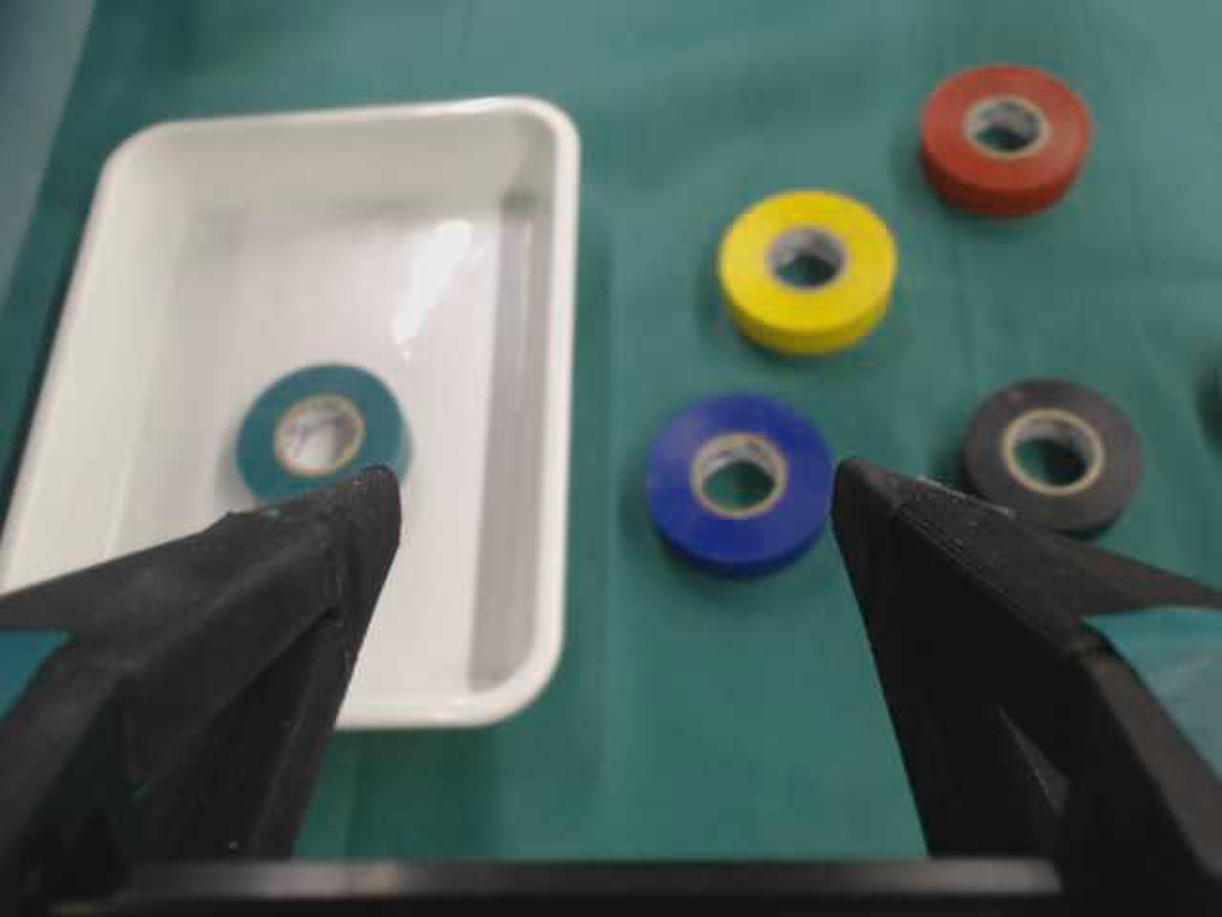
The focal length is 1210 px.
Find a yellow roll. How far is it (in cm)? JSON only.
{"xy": [825, 314], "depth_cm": 51.1}
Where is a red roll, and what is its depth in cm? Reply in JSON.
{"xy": [1007, 128], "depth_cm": 55.8}
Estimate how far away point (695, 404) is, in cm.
49.9
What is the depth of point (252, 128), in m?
0.57
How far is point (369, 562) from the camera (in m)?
0.15
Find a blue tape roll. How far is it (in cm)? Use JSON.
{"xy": [757, 539], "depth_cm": 46.7}
